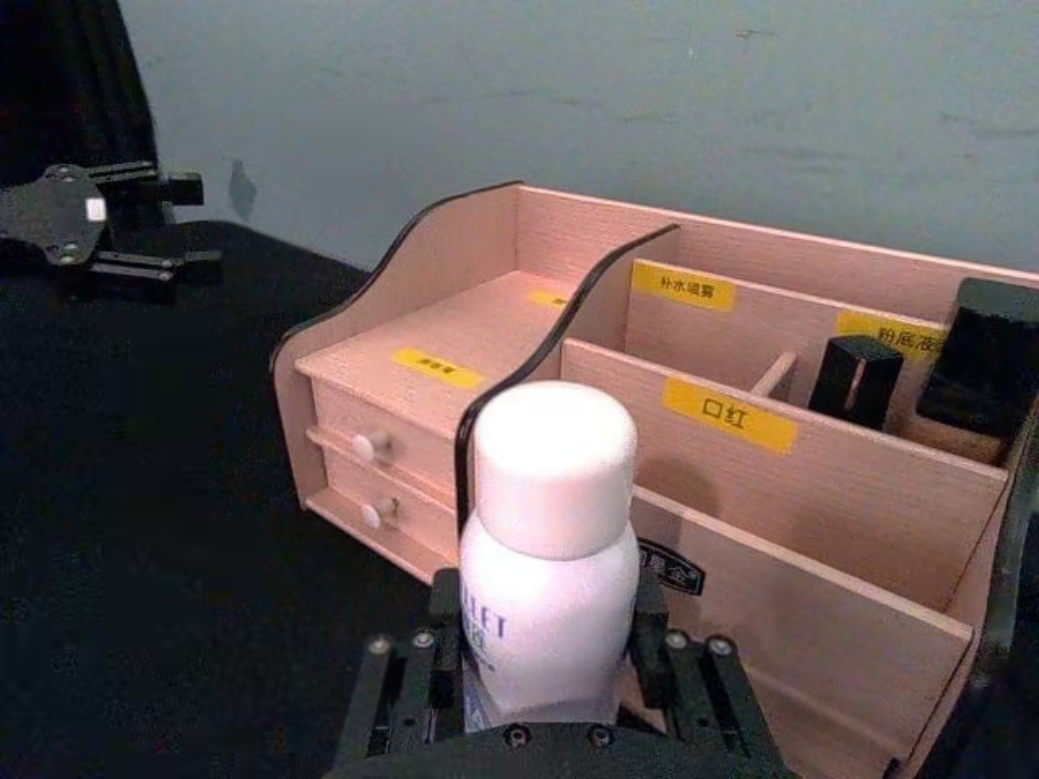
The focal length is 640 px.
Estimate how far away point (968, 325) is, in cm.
19.7
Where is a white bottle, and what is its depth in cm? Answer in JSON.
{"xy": [549, 547], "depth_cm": 12.7}
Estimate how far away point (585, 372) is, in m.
0.269
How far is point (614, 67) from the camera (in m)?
0.411
